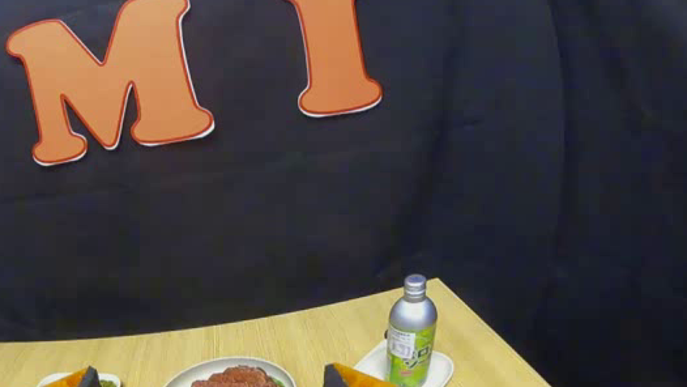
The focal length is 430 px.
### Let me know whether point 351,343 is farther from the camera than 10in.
Yes

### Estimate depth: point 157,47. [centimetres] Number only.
65.8

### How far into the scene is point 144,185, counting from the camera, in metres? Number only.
0.726

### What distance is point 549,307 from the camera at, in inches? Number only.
39.4

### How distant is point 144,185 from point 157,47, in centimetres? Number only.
29.3

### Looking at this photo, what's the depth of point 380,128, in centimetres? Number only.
81.0

